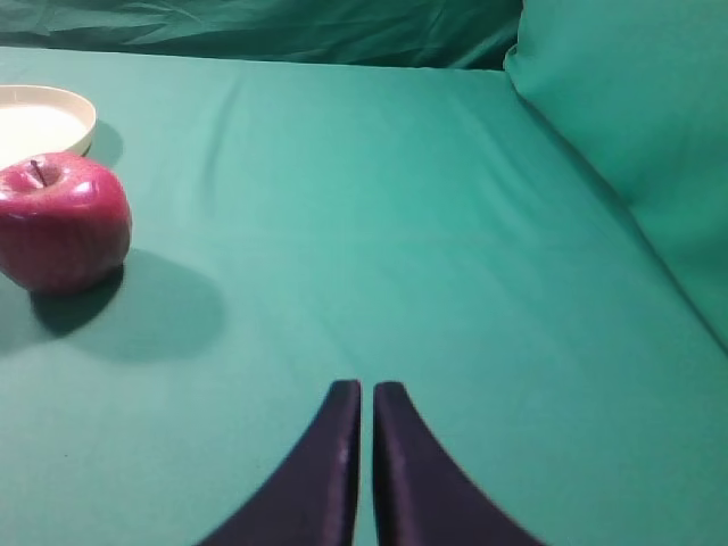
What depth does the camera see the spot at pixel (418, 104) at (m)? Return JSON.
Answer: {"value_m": 0.586}
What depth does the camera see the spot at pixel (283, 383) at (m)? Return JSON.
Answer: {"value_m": 0.294}
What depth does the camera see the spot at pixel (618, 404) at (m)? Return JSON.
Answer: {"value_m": 0.295}
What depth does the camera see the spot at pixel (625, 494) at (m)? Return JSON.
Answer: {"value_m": 0.256}
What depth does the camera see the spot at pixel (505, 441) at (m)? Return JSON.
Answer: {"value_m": 0.274}
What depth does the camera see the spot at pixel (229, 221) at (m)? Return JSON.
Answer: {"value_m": 0.405}
